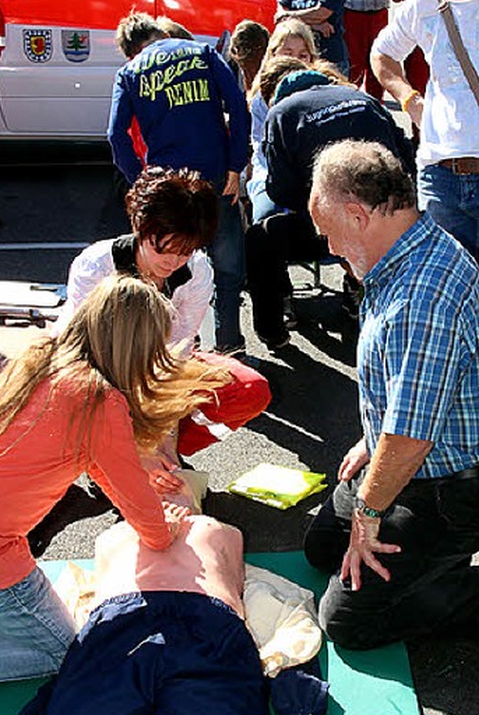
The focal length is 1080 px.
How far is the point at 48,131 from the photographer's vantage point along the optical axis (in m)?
8.48

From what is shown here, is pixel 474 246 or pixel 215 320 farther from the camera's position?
pixel 215 320

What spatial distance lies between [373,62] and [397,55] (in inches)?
4.7

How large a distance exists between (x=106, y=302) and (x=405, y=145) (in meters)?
2.57

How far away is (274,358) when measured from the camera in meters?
5.45

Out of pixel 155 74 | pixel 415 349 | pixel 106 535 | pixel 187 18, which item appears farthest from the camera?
pixel 187 18

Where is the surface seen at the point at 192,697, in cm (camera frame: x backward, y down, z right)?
(-257, 80, -11)

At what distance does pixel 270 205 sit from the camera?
18.3ft

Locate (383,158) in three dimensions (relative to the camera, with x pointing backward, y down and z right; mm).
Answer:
(-2861, -534, 386)

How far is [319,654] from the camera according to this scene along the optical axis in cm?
321

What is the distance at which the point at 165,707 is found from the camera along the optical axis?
2.57 m

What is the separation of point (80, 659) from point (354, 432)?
215 centimetres

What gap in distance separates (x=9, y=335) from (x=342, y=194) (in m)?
3.16

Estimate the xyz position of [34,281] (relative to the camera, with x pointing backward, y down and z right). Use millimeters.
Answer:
(-6671, -466, -1250)

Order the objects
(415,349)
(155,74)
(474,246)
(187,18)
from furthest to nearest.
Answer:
1. (187,18)
2. (155,74)
3. (474,246)
4. (415,349)

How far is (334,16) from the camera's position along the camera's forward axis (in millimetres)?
8530

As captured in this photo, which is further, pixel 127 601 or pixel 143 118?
pixel 143 118

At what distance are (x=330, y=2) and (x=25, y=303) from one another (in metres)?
4.14

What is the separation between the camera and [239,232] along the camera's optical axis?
5.18 metres

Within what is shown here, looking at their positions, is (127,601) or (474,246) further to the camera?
(474,246)

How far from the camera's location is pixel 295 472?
13.9 feet

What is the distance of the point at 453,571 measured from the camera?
3.16 m

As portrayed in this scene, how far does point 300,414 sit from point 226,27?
4.44 metres
